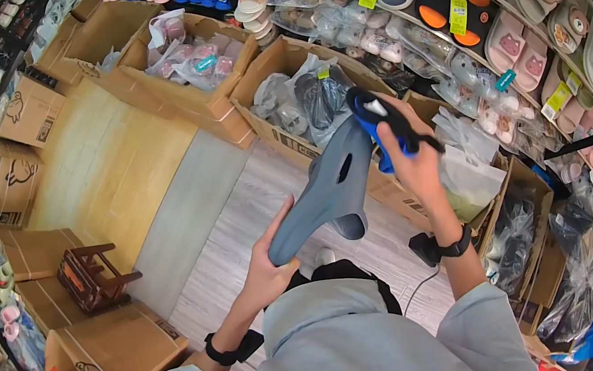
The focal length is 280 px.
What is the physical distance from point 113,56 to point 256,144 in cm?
116.2

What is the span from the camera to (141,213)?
167.6 cm

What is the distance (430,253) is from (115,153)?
6.843ft

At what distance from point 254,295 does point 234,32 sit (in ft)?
3.527

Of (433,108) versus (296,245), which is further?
(433,108)

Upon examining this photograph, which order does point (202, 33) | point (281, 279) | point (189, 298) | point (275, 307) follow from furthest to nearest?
point (189, 298)
point (202, 33)
point (275, 307)
point (281, 279)

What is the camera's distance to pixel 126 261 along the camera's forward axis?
63.95 inches

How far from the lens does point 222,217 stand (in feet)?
5.351

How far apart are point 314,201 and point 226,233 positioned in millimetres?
1363

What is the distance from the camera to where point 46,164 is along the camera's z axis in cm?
182.4

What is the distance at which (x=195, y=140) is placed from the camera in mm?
1735

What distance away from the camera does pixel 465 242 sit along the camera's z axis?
1.178 ft

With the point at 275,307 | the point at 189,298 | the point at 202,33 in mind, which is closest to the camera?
the point at 275,307

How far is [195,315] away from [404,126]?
1.684 m

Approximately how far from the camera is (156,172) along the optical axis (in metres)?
1.711

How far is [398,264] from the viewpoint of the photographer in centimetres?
150.1

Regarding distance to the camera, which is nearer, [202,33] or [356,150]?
[356,150]

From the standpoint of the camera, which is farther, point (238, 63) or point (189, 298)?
point (189, 298)

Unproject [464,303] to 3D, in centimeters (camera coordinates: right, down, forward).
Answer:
(28.3, 19.0, 36.1)

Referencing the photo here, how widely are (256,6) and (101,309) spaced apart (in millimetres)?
1777

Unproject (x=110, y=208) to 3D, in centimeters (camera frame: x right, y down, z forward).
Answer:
(-136.2, 16.3, 167.3)

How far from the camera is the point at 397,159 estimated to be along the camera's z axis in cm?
33.5

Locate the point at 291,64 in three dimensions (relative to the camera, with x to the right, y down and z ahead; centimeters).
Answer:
(-1.6, -61.1, 129.5)
